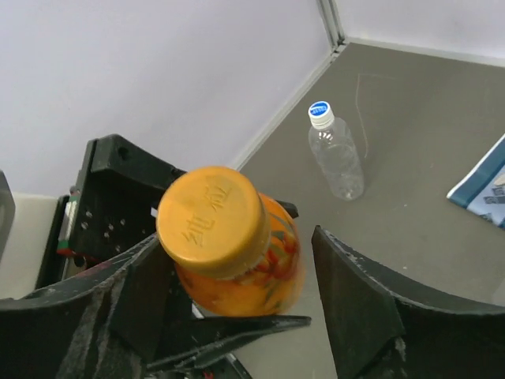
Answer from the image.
With view-space z negative in front of the camera, would the white bottle cap at (321, 116) or the squat orange bottle at (230, 238) have a z of smaller magnitude? Pick the white bottle cap at (321, 116) or the squat orange bottle at (230, 238).
a: the white bottle cap b: the squat orange bottle

b

With one ping from a sonar on the camera, would it pick up the echo off the squat orange bottle at (230, 238) before the one off the white bottle cap at (321, 116)?
a: yes b: no

a

If you scatter-plot the objects' pixel coordinates on matplotlib's default y-up axes without inverting them, which of the squat orange bottle at (230, 238) or the white bottle cap at (321, 116) is plotted lower?
a: the white bottle cap b: the squat orange bottle

a

False or true: from the camera, it is false that the squat orange bottle at (230, 238) is left of the white bottle cap at (321, 116)?
a: false b: true

a

If I want to set a napkin beside the squat orange bottle at (230, 238) on the side facing the white bottle cap at (321, 116), which side of the squat orange bottle at (230, 238) is that in the image, left or right?
a: right b: left

a

Suppose the gripper picks items starting from the bottom of the frame and working up. Which of the squat orange bottle at (230, 238) or the white bottle cap at (321, 116) does it pick first?
a: the white bottle cap b: the squat orange bottle

b

